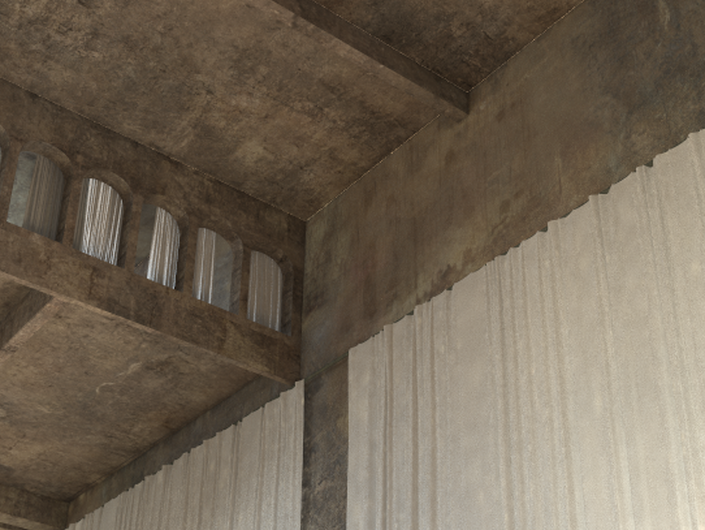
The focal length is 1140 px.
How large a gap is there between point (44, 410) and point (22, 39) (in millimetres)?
6093

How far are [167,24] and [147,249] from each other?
7.98m

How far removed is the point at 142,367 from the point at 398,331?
4.45 meters

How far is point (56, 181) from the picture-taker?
14.9m

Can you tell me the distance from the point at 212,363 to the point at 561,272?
6.15m

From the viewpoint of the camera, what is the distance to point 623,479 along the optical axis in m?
10.2

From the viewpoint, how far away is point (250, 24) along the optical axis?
14.0 metres

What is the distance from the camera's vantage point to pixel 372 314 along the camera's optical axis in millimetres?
14789

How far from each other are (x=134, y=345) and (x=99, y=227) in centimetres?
185

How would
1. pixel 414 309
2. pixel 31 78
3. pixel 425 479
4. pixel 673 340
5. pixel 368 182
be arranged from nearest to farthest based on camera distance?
pixel 673 340, pixel 425 479, pixel 414 309, pixel 31 78, pixel 368 182

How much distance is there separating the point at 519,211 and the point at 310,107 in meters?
3.47

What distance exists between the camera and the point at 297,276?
16.5 m

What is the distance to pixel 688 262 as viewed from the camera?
10.6 m

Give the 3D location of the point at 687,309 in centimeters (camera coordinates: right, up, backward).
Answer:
(299, -41, -1043)

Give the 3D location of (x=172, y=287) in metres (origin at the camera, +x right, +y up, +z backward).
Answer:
(-2.43, -0.30, -15.39)

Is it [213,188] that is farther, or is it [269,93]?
[213,188]

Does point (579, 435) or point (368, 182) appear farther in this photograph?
point (368, 182)

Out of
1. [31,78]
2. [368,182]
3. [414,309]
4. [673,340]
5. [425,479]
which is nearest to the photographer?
[673,340]

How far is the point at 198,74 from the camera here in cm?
1468

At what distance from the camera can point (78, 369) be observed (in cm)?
1647

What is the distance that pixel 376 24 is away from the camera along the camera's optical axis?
1399 centimetres

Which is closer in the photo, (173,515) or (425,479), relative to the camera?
(425,479)

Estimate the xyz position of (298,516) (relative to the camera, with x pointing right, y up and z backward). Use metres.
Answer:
(-0.68, -3.16, -14.16)
